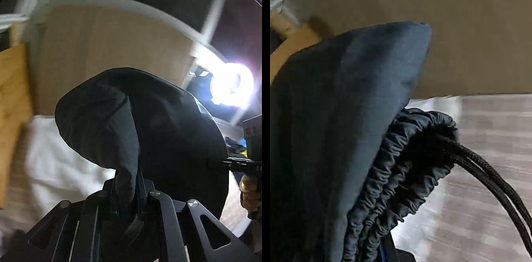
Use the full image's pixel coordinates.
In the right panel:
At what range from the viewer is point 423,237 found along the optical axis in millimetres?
293

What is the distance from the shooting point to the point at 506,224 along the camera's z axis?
24.9 centimetres

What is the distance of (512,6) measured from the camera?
268 mm

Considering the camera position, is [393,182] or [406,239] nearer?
[393,182]

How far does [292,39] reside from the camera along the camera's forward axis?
51.5 cm

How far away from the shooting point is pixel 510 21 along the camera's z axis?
28.4 centimetres

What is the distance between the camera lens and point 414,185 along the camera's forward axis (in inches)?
4.12

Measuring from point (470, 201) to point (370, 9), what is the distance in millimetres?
340

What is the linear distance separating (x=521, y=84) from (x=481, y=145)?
114 mm

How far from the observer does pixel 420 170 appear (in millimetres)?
107

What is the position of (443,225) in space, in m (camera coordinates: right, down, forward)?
(0.057, 0.117, 0.292)

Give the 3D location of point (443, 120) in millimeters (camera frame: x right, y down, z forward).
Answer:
(18, -5, 105)

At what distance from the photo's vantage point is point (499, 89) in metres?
0.371

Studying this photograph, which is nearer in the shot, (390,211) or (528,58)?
(390,211)

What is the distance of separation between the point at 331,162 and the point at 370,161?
19mm

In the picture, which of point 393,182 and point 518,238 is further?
point 518,238

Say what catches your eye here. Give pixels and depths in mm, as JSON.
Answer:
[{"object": "gathered elastic waistband", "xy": [393, 180], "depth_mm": 100}]

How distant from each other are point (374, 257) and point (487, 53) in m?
0.332
